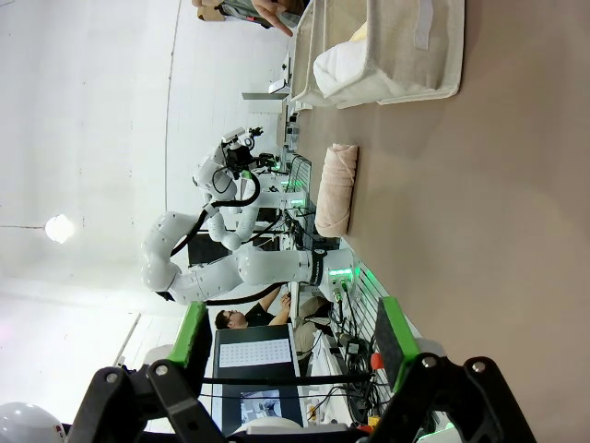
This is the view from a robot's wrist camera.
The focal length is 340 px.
Query: What is the true length of the cream towel, not its size in pixels? [meters] Just the number.
Result: 0.210
Query: Give me the range from the camera to the cream towel. [meters] Just the number.
Result: 0.736
Query: Tell me the distance between the basket at (397, 56) and the cream towel at (336, 188). [meters] Just the number.
Result: 0.415
Query: How wide is the cream towel, so I know how far to open the claw? [meters] Just the number.
Result: 0.078
